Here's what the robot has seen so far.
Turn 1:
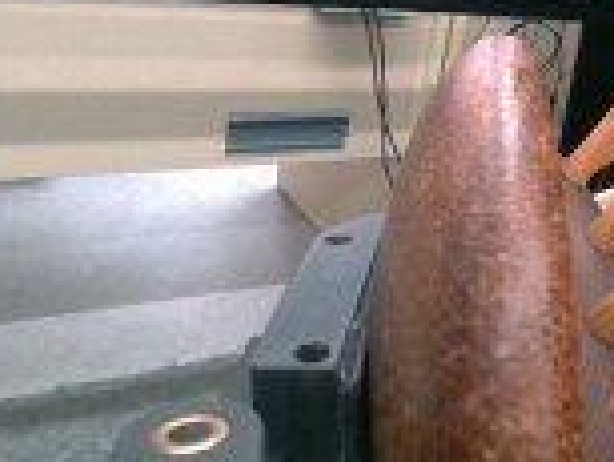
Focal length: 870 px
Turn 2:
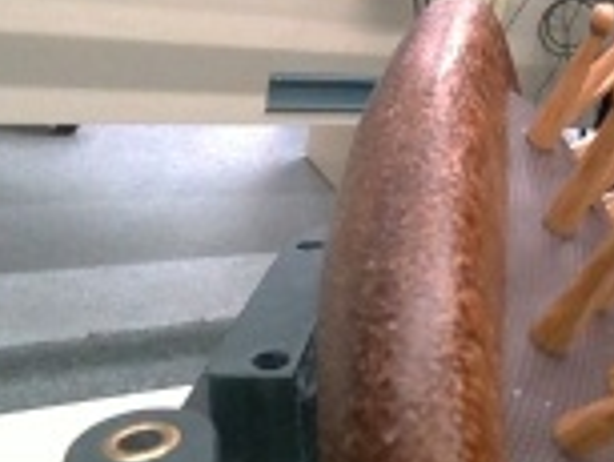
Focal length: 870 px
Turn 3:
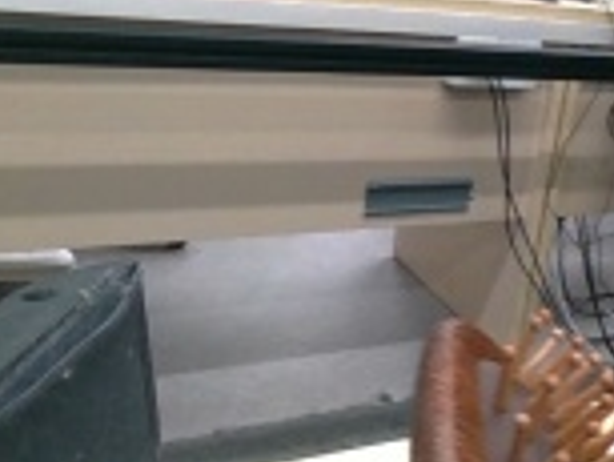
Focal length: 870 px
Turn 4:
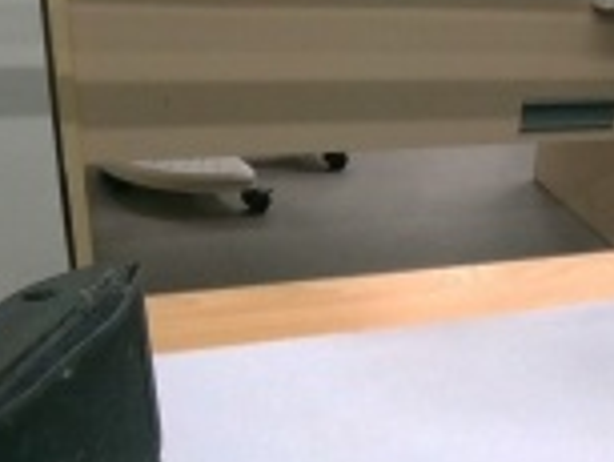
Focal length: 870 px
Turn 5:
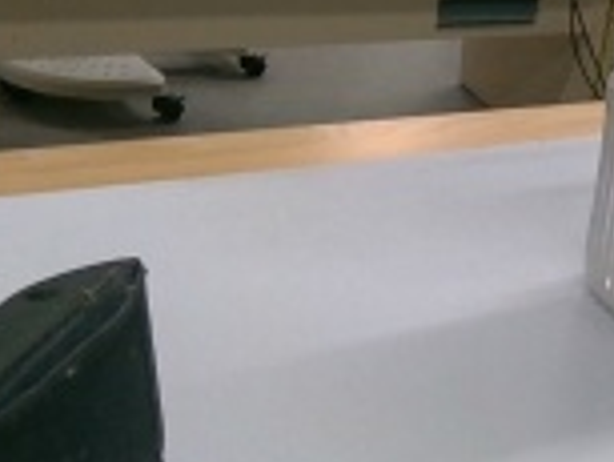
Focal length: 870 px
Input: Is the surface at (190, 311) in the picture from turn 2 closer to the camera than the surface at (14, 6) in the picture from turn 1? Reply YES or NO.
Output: NO
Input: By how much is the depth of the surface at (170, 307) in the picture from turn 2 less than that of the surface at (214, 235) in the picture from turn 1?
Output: 0.38 m
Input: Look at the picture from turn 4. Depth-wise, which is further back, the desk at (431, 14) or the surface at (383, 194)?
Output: the surface at (383, 194)
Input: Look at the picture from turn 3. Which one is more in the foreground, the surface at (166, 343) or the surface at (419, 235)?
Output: the surface at (166, 343)
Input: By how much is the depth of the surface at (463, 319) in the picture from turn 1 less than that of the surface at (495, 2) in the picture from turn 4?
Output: 1.43 m
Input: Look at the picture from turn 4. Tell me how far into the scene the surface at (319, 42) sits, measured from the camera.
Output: 1.49 m
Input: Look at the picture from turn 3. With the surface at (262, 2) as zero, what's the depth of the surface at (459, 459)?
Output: -1.15 m
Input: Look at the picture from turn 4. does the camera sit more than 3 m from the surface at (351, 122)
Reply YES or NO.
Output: NO
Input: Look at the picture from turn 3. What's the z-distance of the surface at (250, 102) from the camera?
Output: 1.40 m
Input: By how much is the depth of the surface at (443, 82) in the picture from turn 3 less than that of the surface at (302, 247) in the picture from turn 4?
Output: 0.45 m
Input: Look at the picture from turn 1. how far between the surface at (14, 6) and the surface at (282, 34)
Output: 0.37 m
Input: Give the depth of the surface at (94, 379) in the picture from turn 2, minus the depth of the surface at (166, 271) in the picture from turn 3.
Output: -0.72 m
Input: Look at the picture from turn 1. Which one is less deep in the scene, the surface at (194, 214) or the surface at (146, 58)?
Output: the surface at (146, 58)
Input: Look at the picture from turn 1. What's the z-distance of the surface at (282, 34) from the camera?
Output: 1.37 m
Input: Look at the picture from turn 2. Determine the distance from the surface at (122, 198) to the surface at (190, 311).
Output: 0.40 m
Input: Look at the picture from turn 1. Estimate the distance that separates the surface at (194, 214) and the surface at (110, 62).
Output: 0.70 m
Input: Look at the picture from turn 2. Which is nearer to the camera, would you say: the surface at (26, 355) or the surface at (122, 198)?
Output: the surface at (26, 355)
